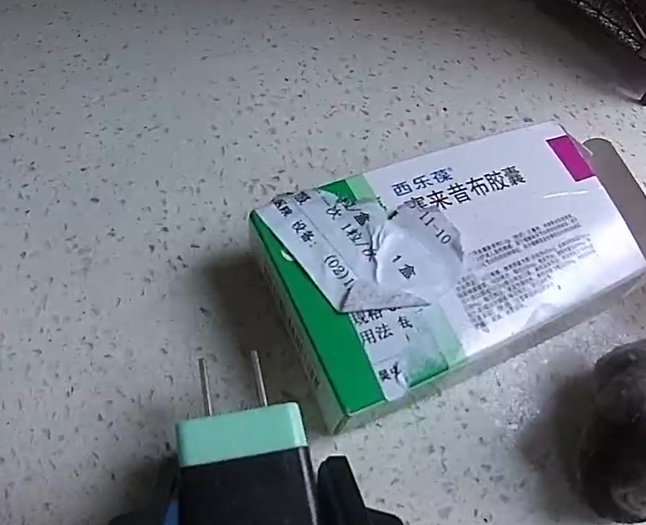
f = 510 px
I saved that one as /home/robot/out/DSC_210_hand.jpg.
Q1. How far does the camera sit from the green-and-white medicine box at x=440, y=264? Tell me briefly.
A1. It's about 5.1 inches away.

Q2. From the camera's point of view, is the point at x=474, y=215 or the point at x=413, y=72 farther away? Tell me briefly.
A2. The point at x=413, y=72, I'd say.

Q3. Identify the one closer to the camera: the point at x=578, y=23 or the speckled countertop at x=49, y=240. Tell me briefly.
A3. That would be the speckled countertop at x=49, y=240.

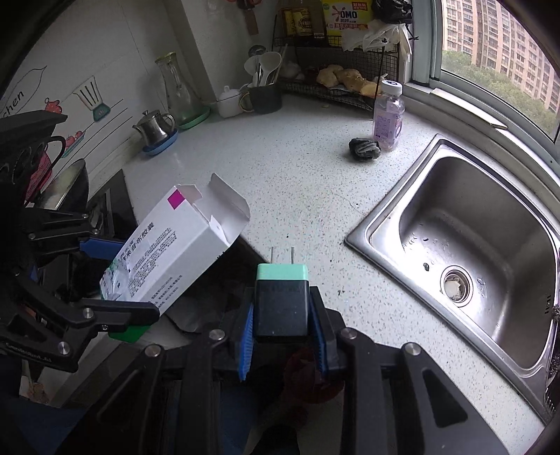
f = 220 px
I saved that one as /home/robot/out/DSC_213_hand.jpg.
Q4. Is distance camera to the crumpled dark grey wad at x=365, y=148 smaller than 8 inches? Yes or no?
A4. No

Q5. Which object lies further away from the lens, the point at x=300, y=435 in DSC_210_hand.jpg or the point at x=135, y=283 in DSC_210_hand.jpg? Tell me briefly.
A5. My answer is the point at x=135, y=283 in DSC_210_hand.jpg.

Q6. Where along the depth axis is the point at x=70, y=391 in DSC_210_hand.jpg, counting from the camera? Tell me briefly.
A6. It's about 5.0 inches away.

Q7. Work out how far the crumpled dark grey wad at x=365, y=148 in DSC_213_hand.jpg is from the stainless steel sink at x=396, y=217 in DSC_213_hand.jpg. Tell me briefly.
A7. About 5.0 inches.

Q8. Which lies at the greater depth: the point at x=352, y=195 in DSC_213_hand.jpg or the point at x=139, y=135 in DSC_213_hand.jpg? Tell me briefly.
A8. The point at x=139, y=135 in DSC_213_hand.jpg, it's more distant.

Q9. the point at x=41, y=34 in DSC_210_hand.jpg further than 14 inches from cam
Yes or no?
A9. No

